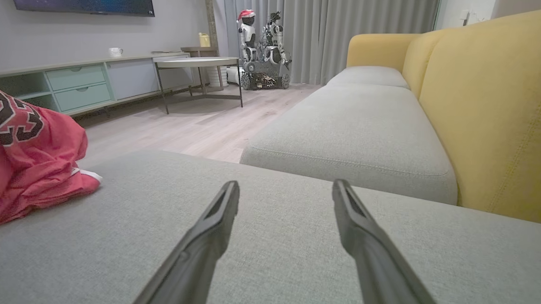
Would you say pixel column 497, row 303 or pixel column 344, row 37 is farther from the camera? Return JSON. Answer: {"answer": "pixel column 344, row 37"}
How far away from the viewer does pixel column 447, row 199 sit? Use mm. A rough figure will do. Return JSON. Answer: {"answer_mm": 492}
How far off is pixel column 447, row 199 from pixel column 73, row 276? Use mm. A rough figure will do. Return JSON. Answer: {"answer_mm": 662}
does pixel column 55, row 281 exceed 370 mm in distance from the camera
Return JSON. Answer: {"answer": false}
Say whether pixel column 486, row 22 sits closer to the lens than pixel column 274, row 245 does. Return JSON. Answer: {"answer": false}
